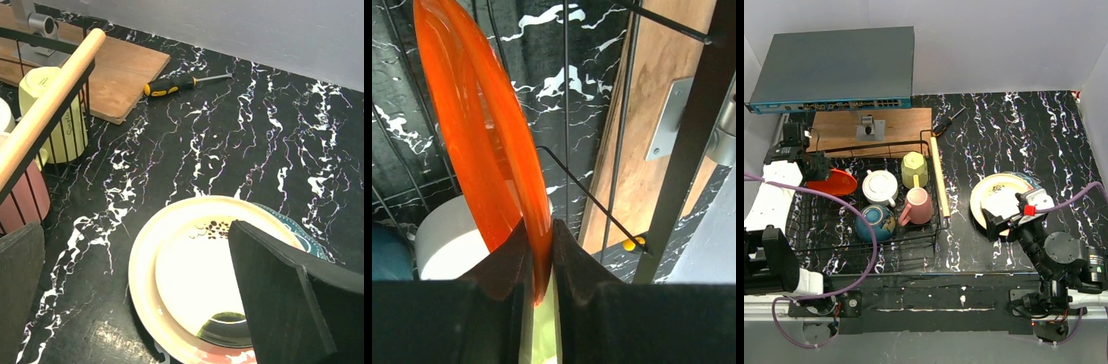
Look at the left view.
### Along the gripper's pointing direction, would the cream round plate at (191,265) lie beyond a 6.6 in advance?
No

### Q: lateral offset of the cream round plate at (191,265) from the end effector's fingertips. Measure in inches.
Right 2.4 in

